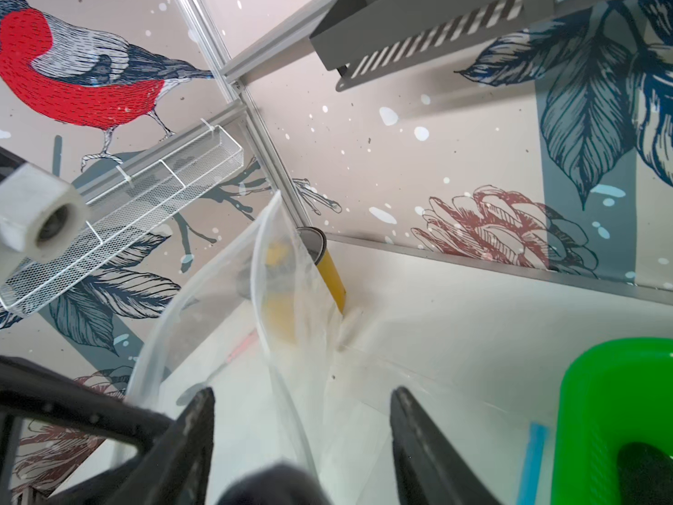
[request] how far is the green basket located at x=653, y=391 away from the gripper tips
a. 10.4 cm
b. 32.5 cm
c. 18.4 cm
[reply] b
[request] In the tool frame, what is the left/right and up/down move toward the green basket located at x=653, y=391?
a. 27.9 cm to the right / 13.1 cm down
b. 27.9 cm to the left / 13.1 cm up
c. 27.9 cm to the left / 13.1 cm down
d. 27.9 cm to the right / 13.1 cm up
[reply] a
